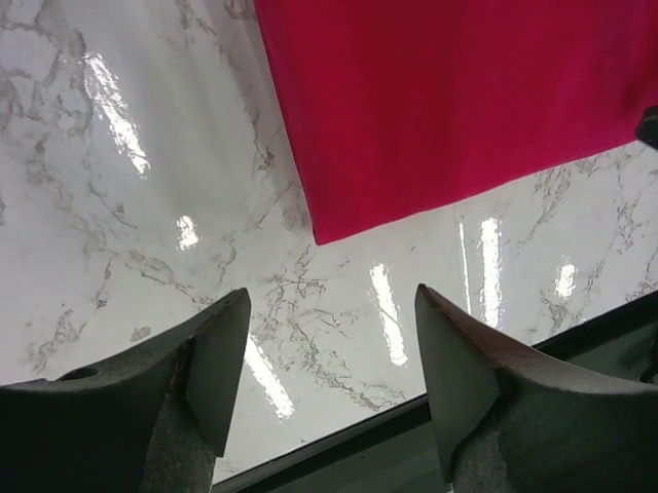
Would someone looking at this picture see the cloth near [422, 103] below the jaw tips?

No.

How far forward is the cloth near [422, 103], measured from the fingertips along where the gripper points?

64 millimeters ahead.

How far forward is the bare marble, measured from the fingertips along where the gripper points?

37 millimeters ahead.

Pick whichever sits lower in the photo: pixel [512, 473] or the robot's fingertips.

Pixel [512, 473] is lower in the photo.

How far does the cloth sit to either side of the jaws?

Roughly 36 millimeters right for the cloth.

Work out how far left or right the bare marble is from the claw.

72 millimeters left, more or less.

